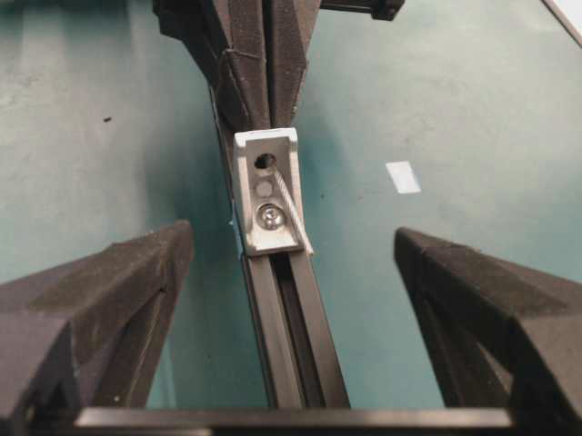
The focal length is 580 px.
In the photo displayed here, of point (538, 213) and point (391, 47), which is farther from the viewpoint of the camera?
point (391, 47)

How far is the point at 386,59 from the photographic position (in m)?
0.304

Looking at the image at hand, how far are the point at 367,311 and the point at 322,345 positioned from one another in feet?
0.179

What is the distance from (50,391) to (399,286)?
15.6cm

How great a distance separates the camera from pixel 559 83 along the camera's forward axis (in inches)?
11.93

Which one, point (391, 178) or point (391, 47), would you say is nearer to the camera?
point (391, 178)

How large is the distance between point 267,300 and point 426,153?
12.9 centimetres

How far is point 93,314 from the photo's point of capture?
9.7 centimetres

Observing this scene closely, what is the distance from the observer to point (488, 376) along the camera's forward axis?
0.414 feet

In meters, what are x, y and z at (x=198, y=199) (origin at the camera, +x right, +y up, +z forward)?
(-0.034, 0.006, 0.238)

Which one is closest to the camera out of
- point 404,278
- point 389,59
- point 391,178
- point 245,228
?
point 404,278

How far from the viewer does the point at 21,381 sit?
87 millimetres

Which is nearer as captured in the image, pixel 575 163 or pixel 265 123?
pixel 265 123

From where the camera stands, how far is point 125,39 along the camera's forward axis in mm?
297

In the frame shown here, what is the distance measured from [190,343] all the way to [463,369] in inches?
3.99

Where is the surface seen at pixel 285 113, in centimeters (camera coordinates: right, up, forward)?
(0.1, 3.3, 18.6)

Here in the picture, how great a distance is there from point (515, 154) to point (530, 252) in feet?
0.182

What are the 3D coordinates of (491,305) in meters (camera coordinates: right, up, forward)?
(0.039, -0.017, 0.105)

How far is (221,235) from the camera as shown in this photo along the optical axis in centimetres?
22.8

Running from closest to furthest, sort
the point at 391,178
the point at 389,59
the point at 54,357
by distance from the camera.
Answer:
the point at 54,357
the point at 391,178
the point at 389,59

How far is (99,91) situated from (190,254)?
0.461ft

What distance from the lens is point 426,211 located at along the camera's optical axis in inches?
9.59

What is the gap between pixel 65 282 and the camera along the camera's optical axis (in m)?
0.106
